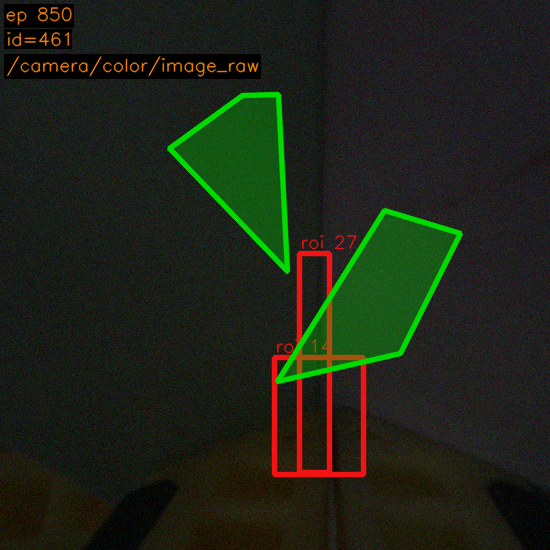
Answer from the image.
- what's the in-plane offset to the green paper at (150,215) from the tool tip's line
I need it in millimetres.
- Jog 25 mm left and 50 mm up.
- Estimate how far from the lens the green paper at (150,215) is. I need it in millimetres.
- Approximately 63 mm.
